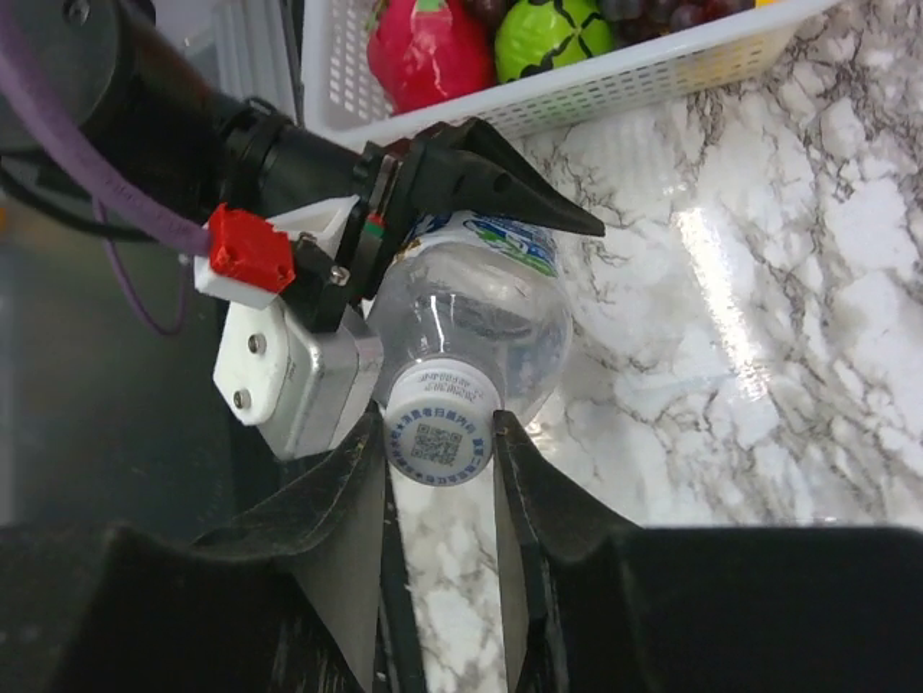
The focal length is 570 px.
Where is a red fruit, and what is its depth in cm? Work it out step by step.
Location: (430, 57)
Opposite edges: (370, 63), (487, 33)
Apparent size = √((487 - 370)² + (63 - 33)²) = 121 px
Real size ≈ 8.8 cm
Distance = focal length · real size / apparent size = 570 · 8.8 / 121 = 41.5 cm
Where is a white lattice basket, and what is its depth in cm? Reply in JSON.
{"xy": [348, 109], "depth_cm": 42.9}
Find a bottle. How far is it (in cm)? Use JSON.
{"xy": [469, 316], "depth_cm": 16.4}
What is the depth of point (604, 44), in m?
0.367
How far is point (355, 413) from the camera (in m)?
0.163
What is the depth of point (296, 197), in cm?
20.8
